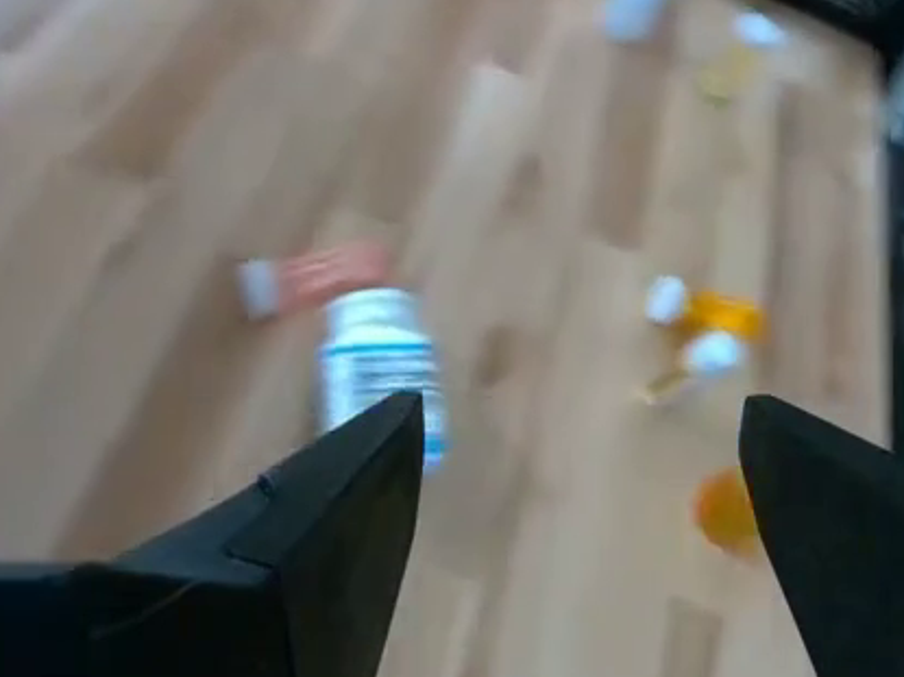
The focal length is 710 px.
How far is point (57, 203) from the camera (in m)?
0.339
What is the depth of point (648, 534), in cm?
36.0
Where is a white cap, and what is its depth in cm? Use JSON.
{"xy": [258, 281], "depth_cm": 34.1}
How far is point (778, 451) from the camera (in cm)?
9.3
